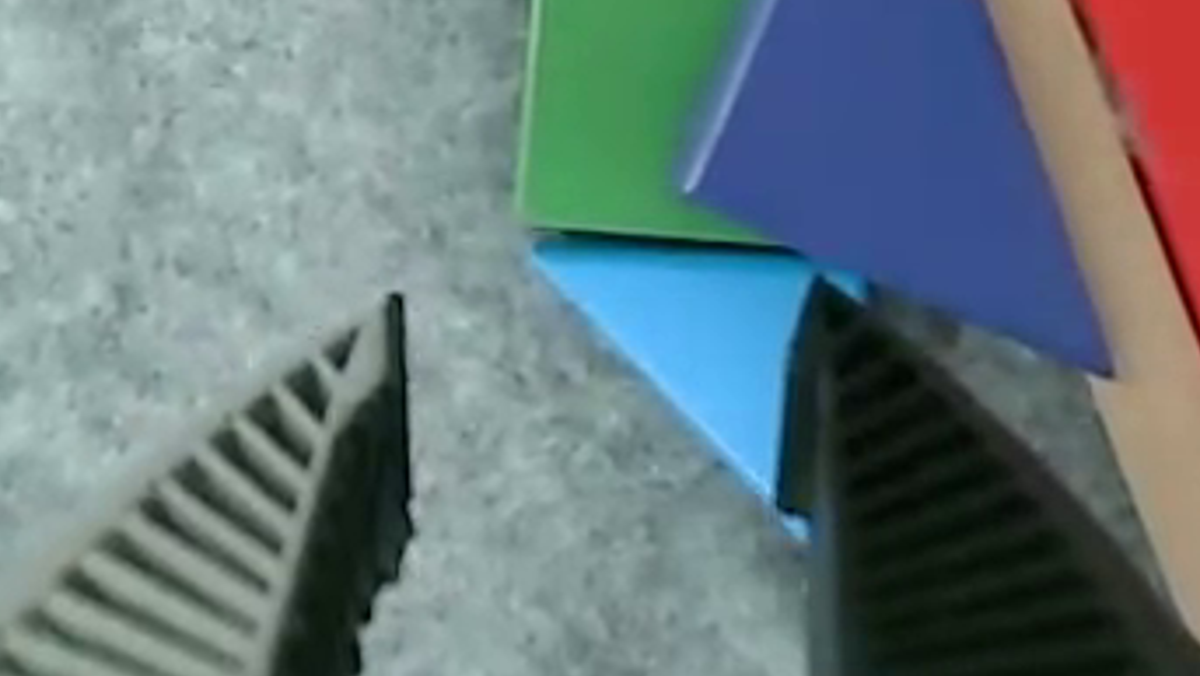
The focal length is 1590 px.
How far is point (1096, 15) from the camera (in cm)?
15.0
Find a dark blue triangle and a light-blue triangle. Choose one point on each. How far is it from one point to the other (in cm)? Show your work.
Dark blue triangle: pixel (862, 131), depth ≈ 14.6 cm
Light-blue triangle: pixel (701, 320), depth ≈ 15.5 cm
Offset in the image plane ≈ 2.3 cm
Depth offset = 15.5 − 14.6 = 0.9 cm
Distance = √(offset in the image plane² + depth offset²) = √(2.3² + 0.9²) = 2.5 cm
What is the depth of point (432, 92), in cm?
16.8
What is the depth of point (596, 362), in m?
0.165
